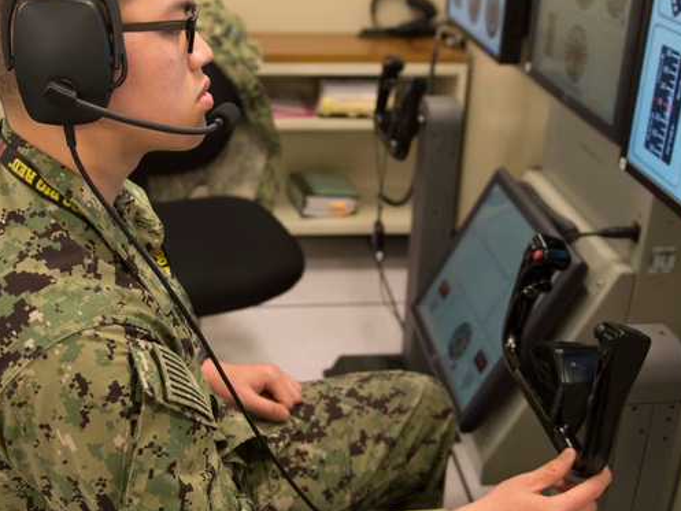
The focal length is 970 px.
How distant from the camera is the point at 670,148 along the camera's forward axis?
1370 millimetres

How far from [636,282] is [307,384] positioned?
557 mm

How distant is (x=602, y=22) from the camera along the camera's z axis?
1588 millimetres

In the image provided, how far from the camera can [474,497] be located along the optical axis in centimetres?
214

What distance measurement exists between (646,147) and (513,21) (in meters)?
0.62

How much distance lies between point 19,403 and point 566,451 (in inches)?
23.8

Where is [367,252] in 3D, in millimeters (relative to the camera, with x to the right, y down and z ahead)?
(93, -10, 3376)

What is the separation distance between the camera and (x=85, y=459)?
0.87 metres

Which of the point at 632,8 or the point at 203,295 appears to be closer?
the point at 632,8

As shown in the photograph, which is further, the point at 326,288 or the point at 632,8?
the point at 326,288

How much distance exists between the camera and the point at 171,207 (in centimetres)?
232

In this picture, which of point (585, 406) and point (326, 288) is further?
point (326, 288)

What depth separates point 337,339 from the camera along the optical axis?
9.13 feet

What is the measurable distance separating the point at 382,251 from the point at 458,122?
100 cm

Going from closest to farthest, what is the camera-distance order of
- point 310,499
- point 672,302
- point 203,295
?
point 310,499, point 672,302, point 203,295

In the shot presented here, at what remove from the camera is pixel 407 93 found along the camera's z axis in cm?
216

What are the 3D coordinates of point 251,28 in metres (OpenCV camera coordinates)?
(-0.30, -0.76, 3.21)

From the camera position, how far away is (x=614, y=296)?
162 centimetres

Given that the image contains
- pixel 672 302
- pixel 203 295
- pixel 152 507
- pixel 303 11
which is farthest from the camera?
pixel 303 11

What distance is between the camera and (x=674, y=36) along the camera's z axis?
1337 millimetres

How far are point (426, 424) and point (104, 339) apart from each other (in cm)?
69

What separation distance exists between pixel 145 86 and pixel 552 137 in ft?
3.66

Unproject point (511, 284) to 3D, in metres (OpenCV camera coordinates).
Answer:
(0.33, 0.06, 1.89)
